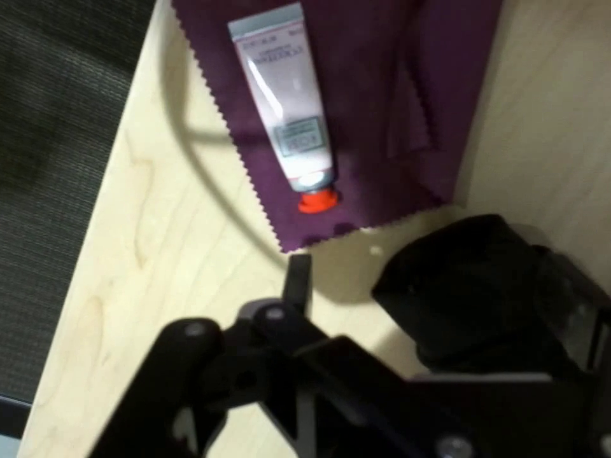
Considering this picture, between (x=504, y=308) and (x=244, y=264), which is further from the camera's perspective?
(x=244, y=264)

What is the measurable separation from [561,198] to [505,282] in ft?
0.180

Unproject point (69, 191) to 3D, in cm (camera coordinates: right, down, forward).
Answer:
(-52.6, -8.5, 109.0)

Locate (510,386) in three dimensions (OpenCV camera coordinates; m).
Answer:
(0.042, 0.032, 0.092)

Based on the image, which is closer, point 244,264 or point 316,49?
point 316,49

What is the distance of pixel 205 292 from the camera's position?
244mm

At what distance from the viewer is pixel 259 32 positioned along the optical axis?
0.181 m

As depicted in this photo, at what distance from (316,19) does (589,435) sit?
0.162 meters

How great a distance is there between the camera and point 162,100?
0.200m

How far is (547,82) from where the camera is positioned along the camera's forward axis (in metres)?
0.192

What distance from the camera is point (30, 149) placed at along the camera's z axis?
104.8 cm

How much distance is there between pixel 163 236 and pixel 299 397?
0.150m

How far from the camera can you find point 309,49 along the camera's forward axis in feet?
0.603

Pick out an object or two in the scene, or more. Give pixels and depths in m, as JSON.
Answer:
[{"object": "purple napkin", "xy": [370, 108], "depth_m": 0.194}, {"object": "black pouch", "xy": [465, 287], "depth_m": 0.200}, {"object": "pinkish-white tube", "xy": [285, 102], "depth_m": 0.192}]

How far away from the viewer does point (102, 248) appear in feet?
0.767

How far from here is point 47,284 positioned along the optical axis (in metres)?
1.206

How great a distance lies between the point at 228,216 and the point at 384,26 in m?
0.107

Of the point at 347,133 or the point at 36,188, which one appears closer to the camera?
the point at 347,133
